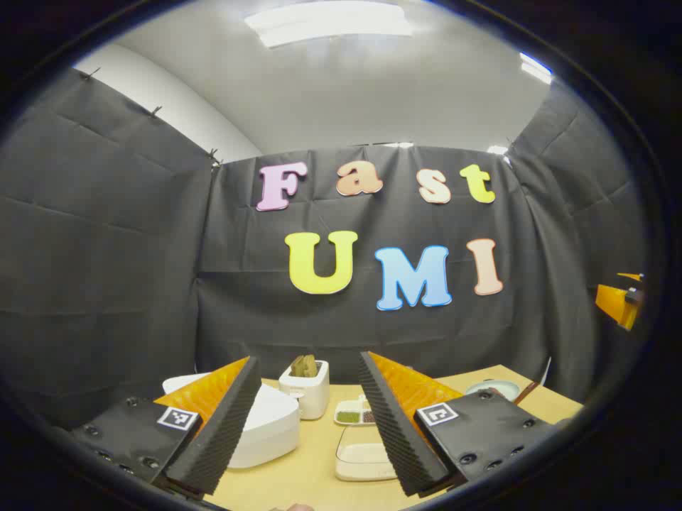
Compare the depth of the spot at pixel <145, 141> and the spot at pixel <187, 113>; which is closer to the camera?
The spot at pixel <145, 141> is the nearer one.
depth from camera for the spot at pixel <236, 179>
The spot at pixel <236, 179> sits about 125.1 centimeters away.
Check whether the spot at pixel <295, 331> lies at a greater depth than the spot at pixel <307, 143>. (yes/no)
No.
